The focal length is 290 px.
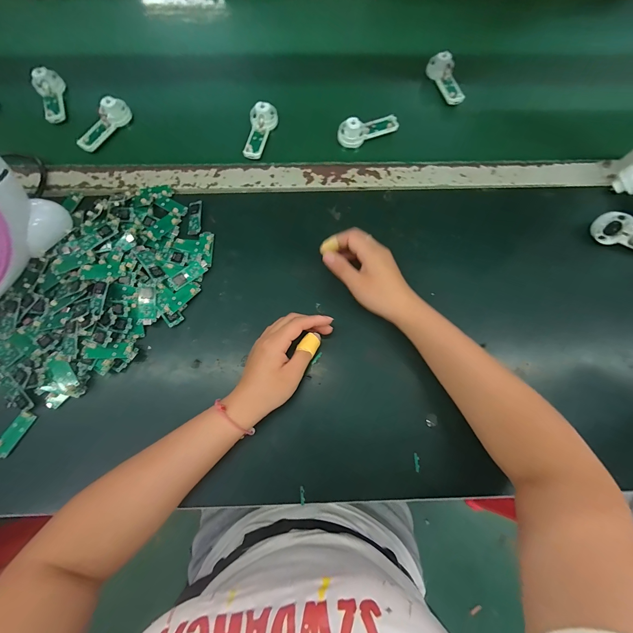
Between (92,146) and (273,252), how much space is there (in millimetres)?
321

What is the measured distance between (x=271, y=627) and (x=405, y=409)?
0.23 metres

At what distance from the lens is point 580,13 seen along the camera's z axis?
560 millimetres

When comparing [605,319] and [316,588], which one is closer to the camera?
[316,588]

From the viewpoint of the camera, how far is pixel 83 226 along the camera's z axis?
373mm

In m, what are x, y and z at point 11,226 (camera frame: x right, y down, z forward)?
(-0.339, -0.100, 0.326)

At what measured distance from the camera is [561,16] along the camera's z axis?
55.5 centimetres

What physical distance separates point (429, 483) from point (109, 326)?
0.41m

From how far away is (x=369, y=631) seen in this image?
177 millimetres

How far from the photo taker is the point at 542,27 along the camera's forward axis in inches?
22.19

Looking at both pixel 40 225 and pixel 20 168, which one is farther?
pixel 20 168

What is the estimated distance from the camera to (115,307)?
13.67 inches

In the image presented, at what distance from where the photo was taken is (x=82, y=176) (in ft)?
1.36

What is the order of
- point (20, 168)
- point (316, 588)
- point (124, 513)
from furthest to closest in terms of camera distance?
point (20, 168) > point (124, 513) > point (316, 588)

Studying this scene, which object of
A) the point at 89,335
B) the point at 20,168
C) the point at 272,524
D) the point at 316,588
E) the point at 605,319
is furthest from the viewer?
the point at 605,319

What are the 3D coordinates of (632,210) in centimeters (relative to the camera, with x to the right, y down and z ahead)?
(44.5, -15.0, 41.2)

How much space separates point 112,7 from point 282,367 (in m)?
0.74

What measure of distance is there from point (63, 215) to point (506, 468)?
1.962ft

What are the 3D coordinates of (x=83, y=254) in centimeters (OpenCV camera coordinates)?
(-27.9, -7.4, 35.0)

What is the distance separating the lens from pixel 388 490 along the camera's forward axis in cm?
32.4

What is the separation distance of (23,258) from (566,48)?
96.9 cm

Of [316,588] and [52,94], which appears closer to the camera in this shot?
[316,588]

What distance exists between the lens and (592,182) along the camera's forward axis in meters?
0.42
